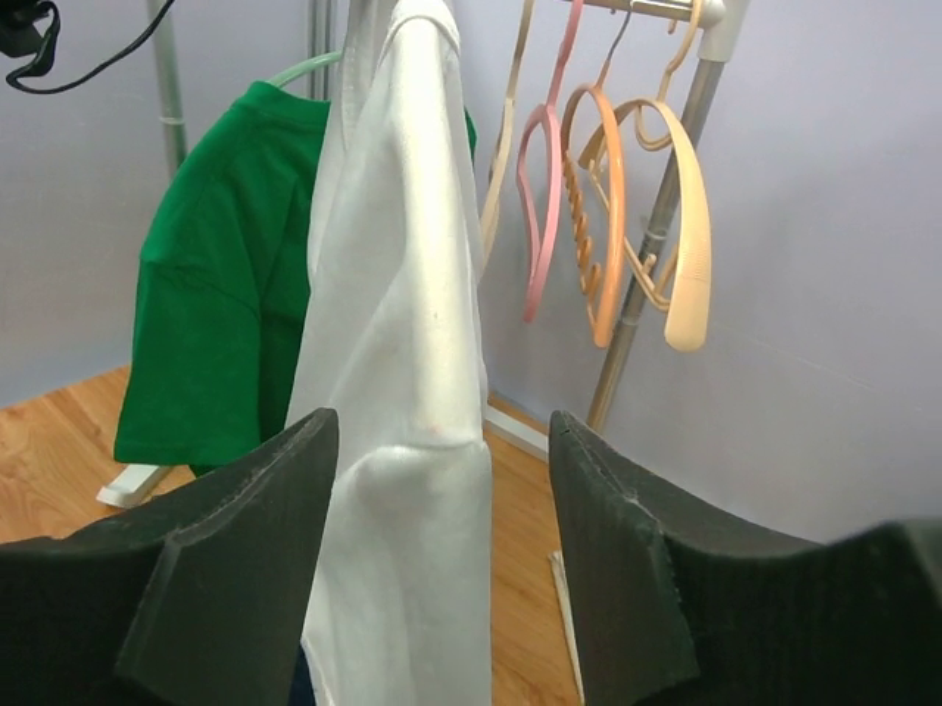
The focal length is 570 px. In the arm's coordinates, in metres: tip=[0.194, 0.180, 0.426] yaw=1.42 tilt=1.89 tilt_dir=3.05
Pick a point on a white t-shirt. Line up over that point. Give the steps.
White t-shirt: at (398, 625)
Spot straight below the gripper: (441, 424)
Error right in the image ≈ -0.004 m
Error up in the image ≈ -0.026 m
Image right, in the arm's axes = (cos(yaw), sin(yaw)) = (cos(1.42), sin(1.42)) = (0.150, 0.989)
Image up, in the arm's axes = (-sin(yaw), cos(yaw)) = (-0.989, 0.150)
Move = error right · image right + error up · image up = -0.004 · (0.150, 0.989) + (-0.026) · (-0.989, 0.150) = (0.025, -0.008) m
Target = tip + move = (0.194, 0.180) + (0.025, -0.008) = (0.219, 0.172) m
Distance to move = √(0.025² + (-0.008)²) = 0.026 m
Lined up before the move (within 0.02 m)? 0.026 ≥ 0.02, so no
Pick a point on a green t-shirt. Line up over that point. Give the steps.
Green t-shirt: at (224, 290)
Spot straight below the gripper: (441, 424)
Error right in the image ≈ -0.165 m
Error up in the image ≈ 0.285 m
Image right, in the arm's axes = (cos(yaw), sin(yaw)) = (cos(1.42), sin(1.42)) = (0.150, 0.989)
Image up, in the arm's axes = (-sin(yaw), cos(yaw)) = (-0.989, 0.150)
Move = error right · image right + error up · image up = -0.165 · (0.150, 0.989) + 0.285 · (-0.989, 0.150) = (-0.307, -0.120) m
Target = tip + move = (0.194, 0.180) + (-0.307, -0.120) = (-0.113, 0.060) m
Distance to move = √((-0.307)² + (-0.120)²) = 0.330 m
Lined up before the move (within 0.02 m)? 0.330 ≥ 0.02, so no
